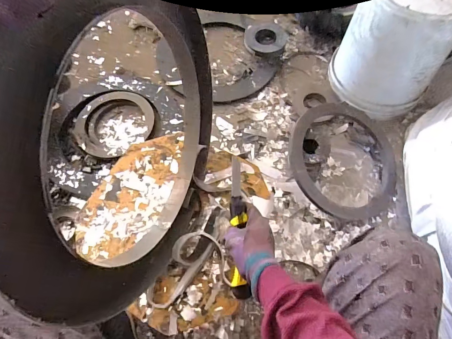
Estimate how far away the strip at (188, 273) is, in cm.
54.2
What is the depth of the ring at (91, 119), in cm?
101.0
